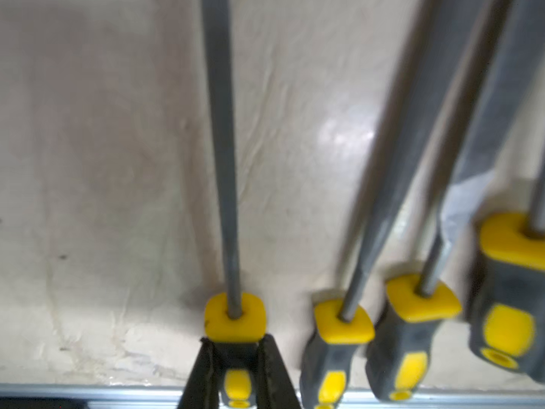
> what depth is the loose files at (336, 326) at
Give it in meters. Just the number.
0.080
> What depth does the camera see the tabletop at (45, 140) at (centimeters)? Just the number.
4.5
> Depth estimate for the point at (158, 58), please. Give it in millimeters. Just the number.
40
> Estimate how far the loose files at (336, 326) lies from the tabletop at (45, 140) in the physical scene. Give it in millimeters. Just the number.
87
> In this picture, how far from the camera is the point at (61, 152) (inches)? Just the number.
1.9
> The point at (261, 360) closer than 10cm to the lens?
yes
